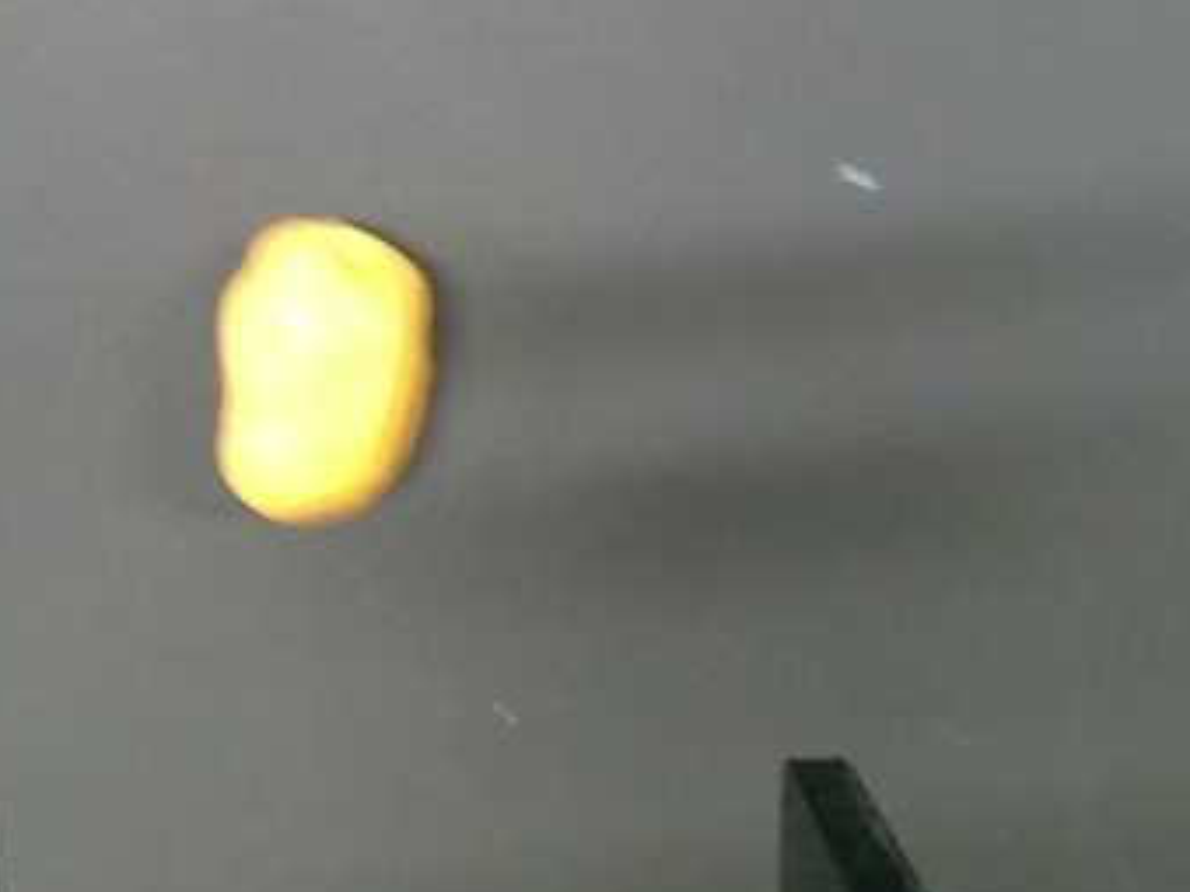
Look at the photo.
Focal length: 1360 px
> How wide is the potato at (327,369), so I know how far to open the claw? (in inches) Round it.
Roughly 3 in.
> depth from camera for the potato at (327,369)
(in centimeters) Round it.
Estimated at 40 cm.
